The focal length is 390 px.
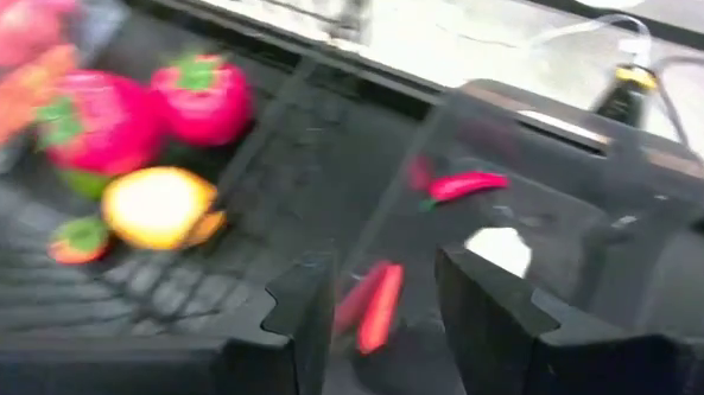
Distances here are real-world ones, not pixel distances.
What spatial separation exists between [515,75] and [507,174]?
3.67 inches

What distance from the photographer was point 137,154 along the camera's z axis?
0.852ft

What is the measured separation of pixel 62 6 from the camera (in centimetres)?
35.3

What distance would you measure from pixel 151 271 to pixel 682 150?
0.349 m

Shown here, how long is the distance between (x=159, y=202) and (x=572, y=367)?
0.263 m

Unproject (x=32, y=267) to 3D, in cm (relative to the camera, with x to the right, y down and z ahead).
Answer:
(-26.0, 5.7, 31.7)

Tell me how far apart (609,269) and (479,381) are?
220 mm

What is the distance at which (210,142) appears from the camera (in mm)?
298

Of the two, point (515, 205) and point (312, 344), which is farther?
point (515, 205)

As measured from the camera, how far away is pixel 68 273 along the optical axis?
31.0 cm

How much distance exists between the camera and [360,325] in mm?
258

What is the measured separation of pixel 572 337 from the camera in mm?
57

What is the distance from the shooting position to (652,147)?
0.652ft

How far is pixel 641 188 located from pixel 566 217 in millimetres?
54

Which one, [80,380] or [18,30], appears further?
[18,30]

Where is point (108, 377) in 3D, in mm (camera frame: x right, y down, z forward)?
(-22, 17, 36)

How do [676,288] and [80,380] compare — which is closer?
[80,380]

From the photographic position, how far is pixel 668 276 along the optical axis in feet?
0.784

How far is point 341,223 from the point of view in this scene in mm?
291

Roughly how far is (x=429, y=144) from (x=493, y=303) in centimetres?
17.1

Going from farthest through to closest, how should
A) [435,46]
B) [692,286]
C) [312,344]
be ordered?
[435,46] → [692,286] → [312,344]

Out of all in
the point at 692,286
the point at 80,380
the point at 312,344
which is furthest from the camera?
the point at 692,286

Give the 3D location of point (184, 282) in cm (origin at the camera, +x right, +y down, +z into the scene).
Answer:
(-12.5, 6.4, 29.2)
